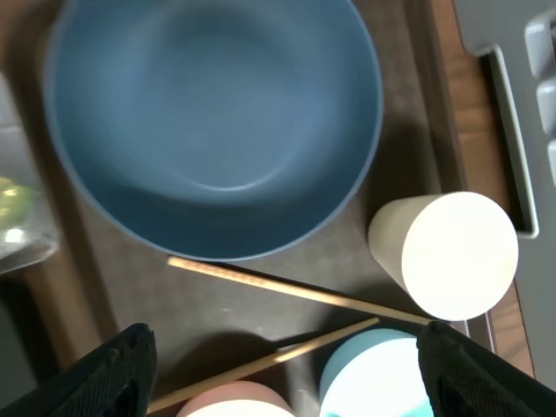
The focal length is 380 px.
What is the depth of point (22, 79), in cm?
25.2
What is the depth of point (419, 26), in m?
0.291
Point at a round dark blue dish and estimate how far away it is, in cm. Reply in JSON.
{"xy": [213, 94], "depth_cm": 27.2}
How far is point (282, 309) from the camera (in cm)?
29.6
